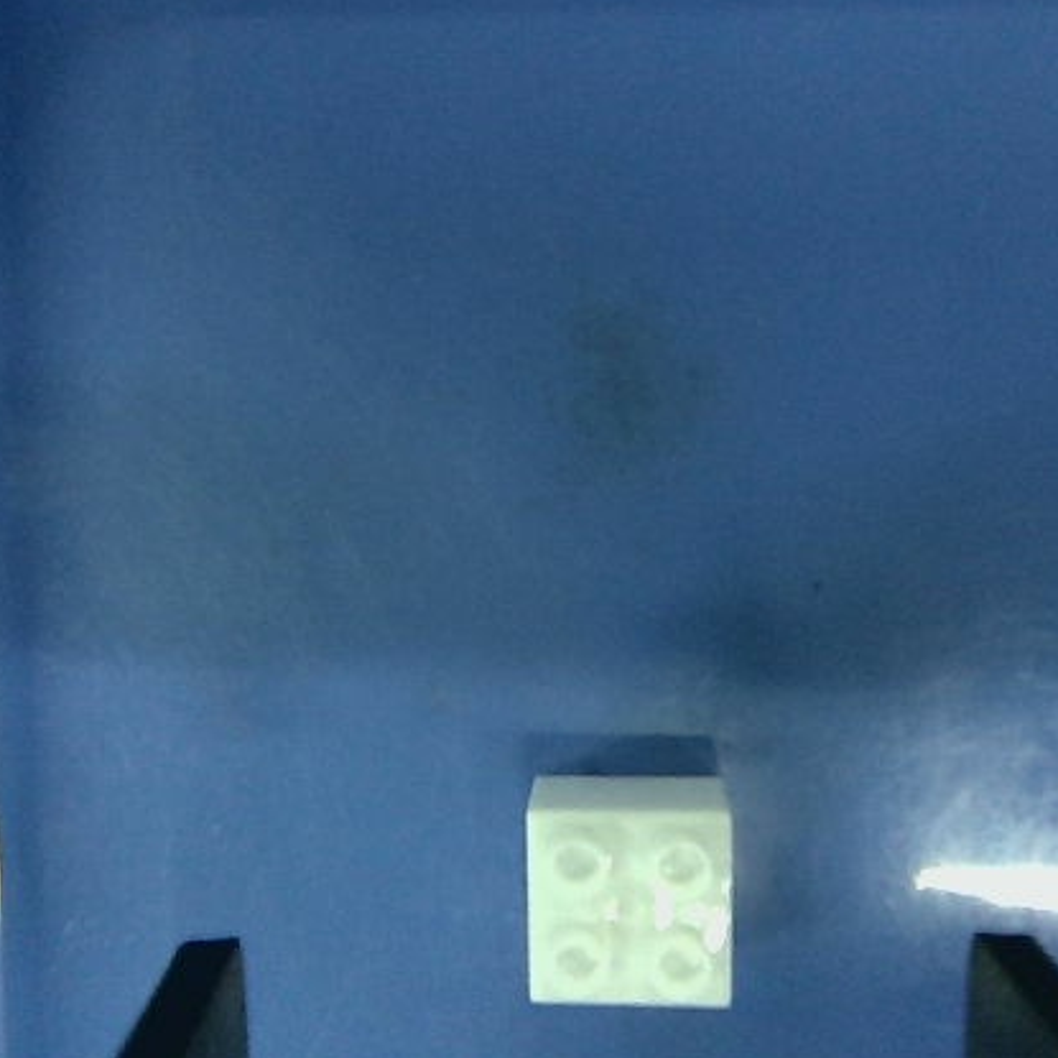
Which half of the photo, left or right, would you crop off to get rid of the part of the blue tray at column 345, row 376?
Left.
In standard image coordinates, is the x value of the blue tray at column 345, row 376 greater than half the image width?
No.
